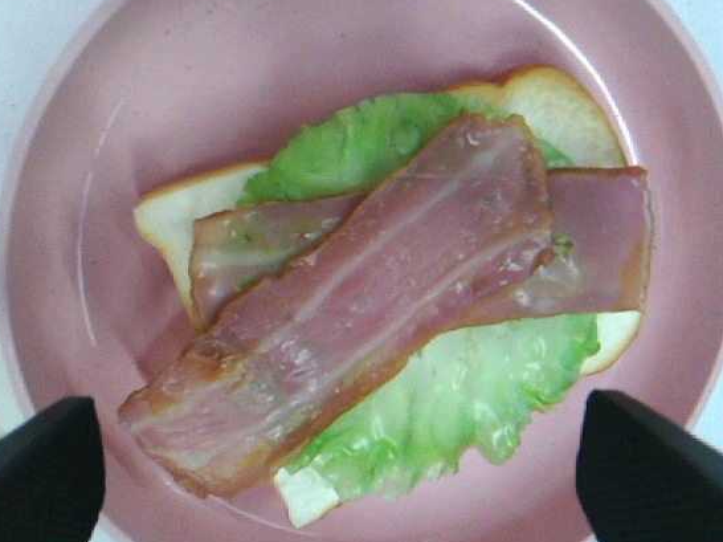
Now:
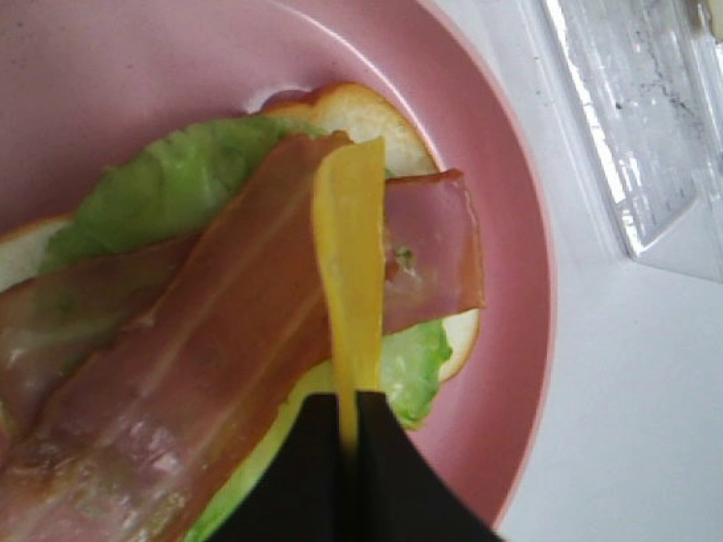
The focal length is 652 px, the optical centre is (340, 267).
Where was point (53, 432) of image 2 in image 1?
[224, 333]
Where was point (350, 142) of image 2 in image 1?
[525, 127]
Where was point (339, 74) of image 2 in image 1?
[542, 56]
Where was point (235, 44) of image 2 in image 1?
[440, 19]
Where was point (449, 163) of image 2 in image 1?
[642, 158]
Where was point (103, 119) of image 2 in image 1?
[312, 80]
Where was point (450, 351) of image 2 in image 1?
[598, 347]
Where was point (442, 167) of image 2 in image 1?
[633, 161]
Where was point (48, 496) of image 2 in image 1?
[213, 380]
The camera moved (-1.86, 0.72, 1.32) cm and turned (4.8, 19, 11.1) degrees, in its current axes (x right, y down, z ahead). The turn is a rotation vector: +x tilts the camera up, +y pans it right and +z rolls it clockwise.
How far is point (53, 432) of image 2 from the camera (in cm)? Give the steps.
Same point in image 1: (224, 333)
Lens distortion: small
Corrected for the turn = (224, 333) rotated by (-4.8, -19, -11.1) degrees = (-1, 448)
Shift in x = -1 - 53 = -54 px
Pixels from centre = -1 - 340 = -341 px
Depth = (focal length * move right - pixels from centre * move ahead) / shift = (652 * (-1.86) - (-341) * 1.32) / (-54) = (-1212.72 - (-450.12)) / (-54) = -762.6 / (-54) = 14.1 cm
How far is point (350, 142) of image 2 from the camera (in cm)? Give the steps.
Same point in image 1: (525, 127)
Lens distortion: small
Corrected for the turn = (525, 127) rotated by (-4.8, -19, -11.1) degrees = (281, 176)
Shift in x = 281 - 350 = -69 px
Pixels from centre = 281 - 340 = -59 px
Depth = (focal length * move right - pixels from centre * move ahead) / shift = (652 * (-1.86) - (-59) * 1.32) / (-69) = (-1212.72 - (-77.88)) / (-69) = -1134.84 / (-69) = 16.4 cm
